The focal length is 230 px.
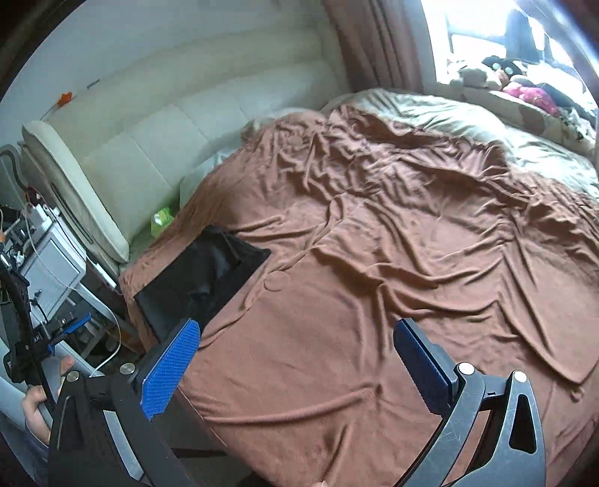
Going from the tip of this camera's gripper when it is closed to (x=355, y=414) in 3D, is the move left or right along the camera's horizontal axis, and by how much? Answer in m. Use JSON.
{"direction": "right", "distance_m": 0.073}

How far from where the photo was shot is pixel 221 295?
47.2 cm

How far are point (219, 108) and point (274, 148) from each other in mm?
418

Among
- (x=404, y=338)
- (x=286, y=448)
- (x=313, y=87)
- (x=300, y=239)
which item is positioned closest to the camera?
(x=404, y=338)

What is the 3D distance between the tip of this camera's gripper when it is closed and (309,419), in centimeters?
21.9

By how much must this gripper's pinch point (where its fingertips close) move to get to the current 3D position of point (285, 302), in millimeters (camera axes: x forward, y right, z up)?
(297, -26, -47)

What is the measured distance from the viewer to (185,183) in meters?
0.765

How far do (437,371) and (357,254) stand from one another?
1.422 ft

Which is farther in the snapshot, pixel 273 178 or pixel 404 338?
pixel 273 178

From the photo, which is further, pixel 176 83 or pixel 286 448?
pixel 176 83

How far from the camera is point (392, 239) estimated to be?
50.2 cm

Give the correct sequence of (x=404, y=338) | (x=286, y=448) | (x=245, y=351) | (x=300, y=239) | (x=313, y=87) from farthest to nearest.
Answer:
(x=313, y=87) → (x=300, y=239) → (x=245, y=351) → (x=286, y=448) → (x=404, y=338)

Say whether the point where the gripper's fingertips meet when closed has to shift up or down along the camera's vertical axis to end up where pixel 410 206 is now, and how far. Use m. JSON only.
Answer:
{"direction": "up", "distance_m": 0.166}

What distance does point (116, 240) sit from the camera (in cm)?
71.2

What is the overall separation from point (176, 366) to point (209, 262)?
1.657 feet

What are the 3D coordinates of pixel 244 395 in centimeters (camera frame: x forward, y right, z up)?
(30.0, -8.0, -20.5)

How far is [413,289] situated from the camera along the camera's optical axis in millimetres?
397

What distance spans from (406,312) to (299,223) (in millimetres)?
352

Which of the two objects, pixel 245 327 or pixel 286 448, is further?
pixel 245 327

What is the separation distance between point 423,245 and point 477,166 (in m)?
0.390

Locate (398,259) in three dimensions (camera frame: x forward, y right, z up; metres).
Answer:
(0.462, 0.207, -0.004)

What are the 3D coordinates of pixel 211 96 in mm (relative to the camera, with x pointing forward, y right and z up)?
(824, -388, 717)

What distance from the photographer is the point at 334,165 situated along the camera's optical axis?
71.1 centimetres

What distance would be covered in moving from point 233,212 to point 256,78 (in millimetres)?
848

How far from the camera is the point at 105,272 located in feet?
2.232

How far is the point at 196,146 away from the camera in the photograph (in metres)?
0.827

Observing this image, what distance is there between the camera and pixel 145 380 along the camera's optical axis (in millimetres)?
60
